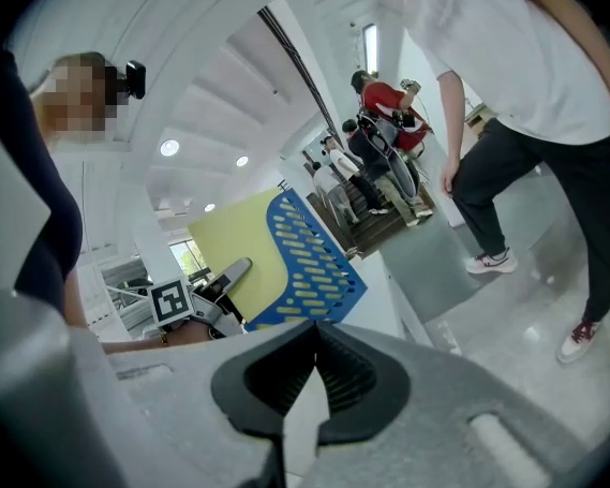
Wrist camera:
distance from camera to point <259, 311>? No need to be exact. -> 11 in.
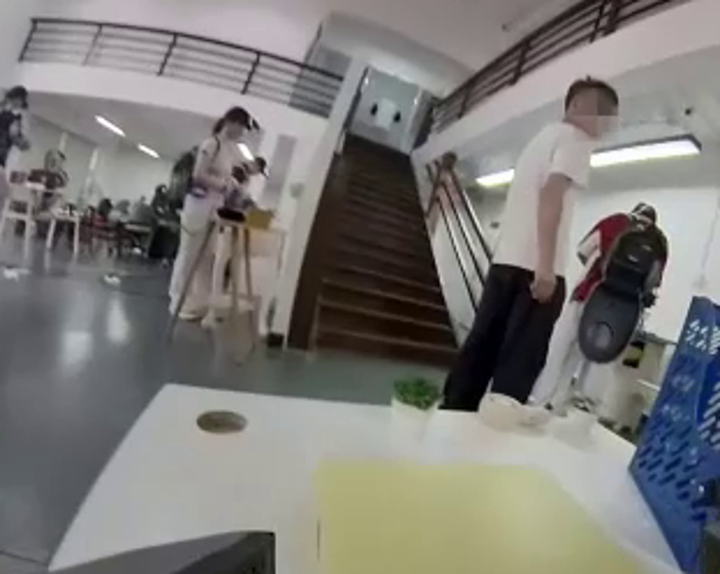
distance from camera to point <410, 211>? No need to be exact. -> 182 in.
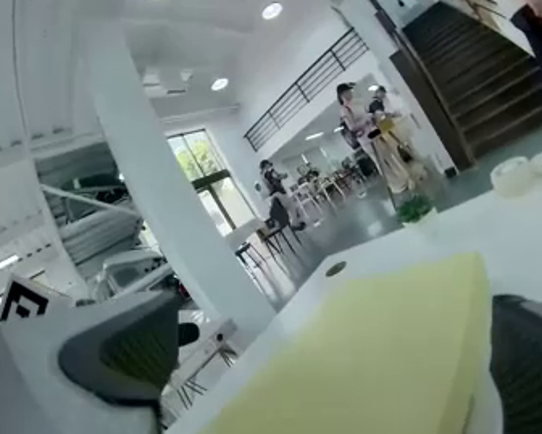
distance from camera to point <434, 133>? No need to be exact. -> 70 in.
